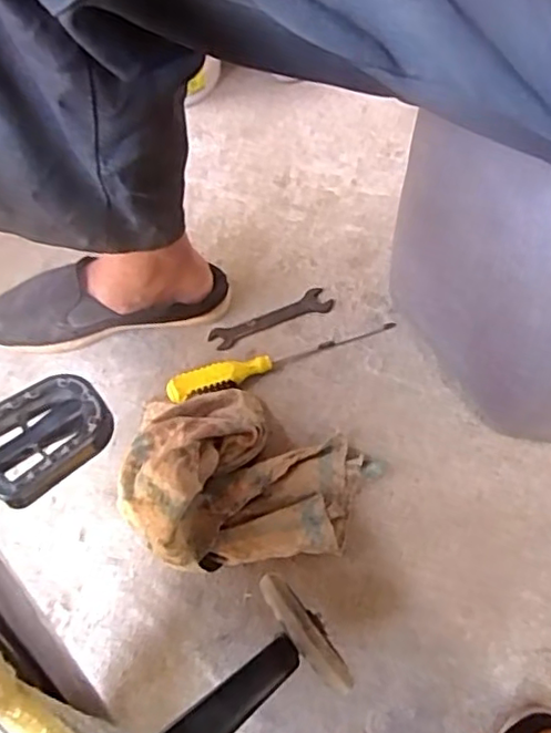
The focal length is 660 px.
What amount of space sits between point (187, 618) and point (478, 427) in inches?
13.33

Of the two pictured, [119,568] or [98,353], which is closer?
[119,568]

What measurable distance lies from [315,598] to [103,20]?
0.468 m

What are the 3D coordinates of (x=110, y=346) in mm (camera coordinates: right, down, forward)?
(-176, -21, 736)

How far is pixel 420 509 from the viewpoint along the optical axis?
0.623m

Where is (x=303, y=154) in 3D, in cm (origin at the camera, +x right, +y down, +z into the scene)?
(3.9, -27.7, 87.3)

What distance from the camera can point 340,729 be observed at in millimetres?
529

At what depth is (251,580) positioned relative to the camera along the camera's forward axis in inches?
23.51

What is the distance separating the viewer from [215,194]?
84.1 cm

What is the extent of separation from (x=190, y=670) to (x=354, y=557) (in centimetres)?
17.2

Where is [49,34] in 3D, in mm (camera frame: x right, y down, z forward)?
(-129, -192, 405)

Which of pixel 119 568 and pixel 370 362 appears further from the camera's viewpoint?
pixel 370 362

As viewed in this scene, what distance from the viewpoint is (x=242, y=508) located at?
1.978 ft

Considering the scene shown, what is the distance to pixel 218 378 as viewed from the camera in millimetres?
685

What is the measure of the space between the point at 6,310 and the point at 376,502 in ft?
1.420

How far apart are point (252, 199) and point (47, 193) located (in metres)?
0.339

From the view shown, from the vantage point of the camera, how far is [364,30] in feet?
1.165

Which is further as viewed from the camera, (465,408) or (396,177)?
(396,177)

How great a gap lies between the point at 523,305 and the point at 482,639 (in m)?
0.296

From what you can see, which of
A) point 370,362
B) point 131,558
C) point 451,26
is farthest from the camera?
point 370,362

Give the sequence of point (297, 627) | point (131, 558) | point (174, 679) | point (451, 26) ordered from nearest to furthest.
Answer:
point (451, 26) < point (297, 627) < point (174, 679) < point (131, 558)

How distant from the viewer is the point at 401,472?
64.6cm

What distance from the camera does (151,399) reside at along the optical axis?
2.303ft
